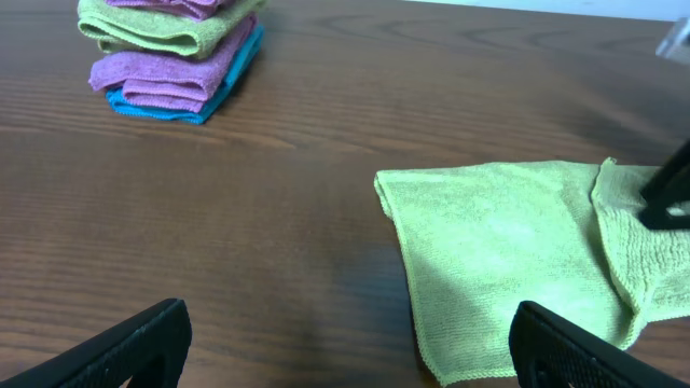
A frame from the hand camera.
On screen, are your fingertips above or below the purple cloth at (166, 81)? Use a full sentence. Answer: The fingertips appear below the purple cloth at (166, 81) in the shot.
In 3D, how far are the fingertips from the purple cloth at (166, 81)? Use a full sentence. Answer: The distance from the fingertips to the purple cloth at (166, 81) is 290 millimetres.
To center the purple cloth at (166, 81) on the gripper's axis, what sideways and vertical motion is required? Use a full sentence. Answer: To line the gripper up with the purple cloth at (166, 81) in its own frame, it should move 157 millimetres left and 28 millimetres up.
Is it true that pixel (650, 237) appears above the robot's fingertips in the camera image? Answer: Yes.
